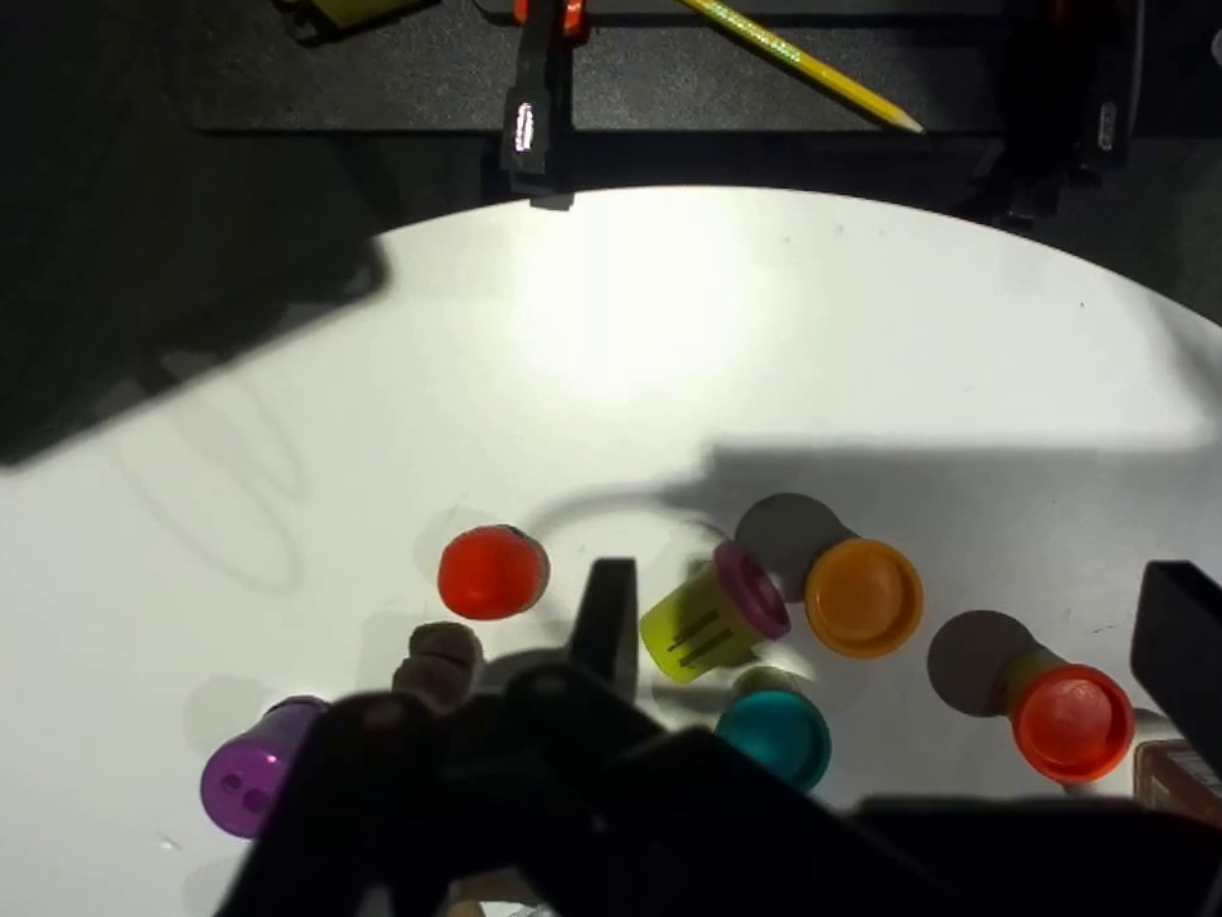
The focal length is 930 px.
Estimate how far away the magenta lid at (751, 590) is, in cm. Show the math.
Actual size ≈ 4.9 cm
Opposite edges: (718, 546), (784, 634)
Apparent size = √((784 − 718)² + (634 − 546)²) = 110 px
Depth = focal length × actual size / apparent size = 930 × 4.9 / 110 = 41.4 cm
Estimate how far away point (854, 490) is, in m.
0.45
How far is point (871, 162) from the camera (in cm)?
45.7
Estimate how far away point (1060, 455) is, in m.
0.45
